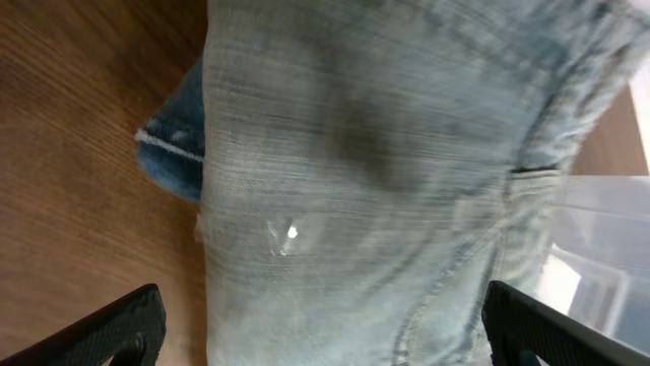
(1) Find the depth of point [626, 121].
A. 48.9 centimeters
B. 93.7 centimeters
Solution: A
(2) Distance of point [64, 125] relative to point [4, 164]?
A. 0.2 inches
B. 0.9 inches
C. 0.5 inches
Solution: B
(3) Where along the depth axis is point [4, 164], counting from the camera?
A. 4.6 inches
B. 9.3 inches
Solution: A
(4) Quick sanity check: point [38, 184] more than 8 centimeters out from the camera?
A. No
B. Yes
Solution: B
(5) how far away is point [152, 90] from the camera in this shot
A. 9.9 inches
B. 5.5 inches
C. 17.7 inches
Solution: B
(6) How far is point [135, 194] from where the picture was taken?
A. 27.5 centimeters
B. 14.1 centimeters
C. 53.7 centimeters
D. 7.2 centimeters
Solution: B
